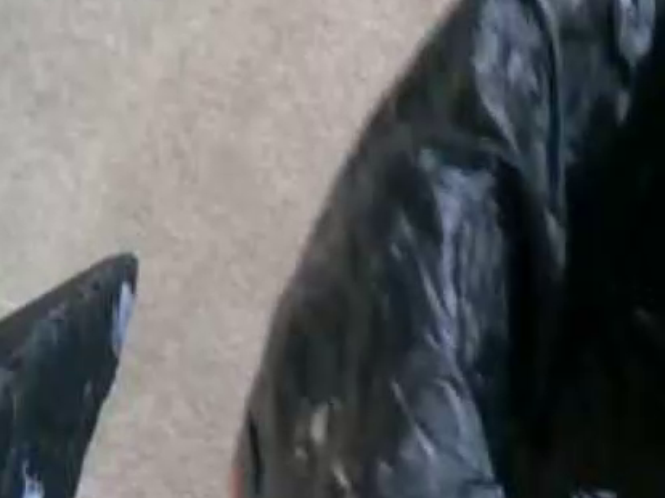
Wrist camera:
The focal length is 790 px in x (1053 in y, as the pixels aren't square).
The camera sees the spot at x=236, y=307 at a depth of 387 millimeters.
Of the spot at x=2, y=228 and the spot at x=322, y=5, nearest the camera position is the spot at x=2, y=228.
The spot at x=246, y=225 is at a depth of 404 millimeters.
